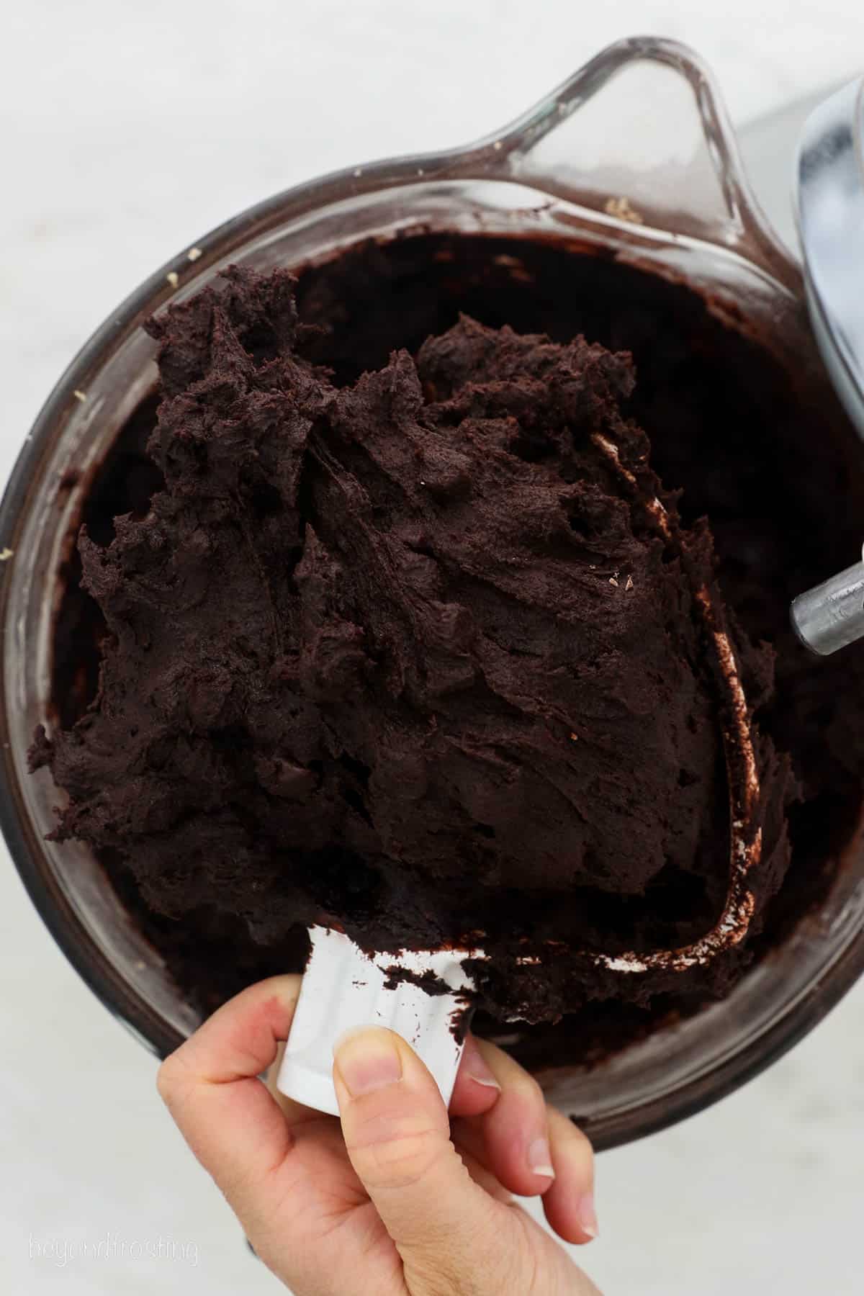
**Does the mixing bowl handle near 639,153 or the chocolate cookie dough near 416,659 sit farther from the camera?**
the mixing bowl handle

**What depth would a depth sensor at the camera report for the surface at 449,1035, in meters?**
approximately 0.355 meters

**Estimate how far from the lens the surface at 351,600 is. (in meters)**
approximately 0.317 meters

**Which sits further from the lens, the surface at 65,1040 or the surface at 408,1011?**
the surface at 65,1040

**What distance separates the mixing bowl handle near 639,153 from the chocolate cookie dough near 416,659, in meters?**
approximately 0.156 meters

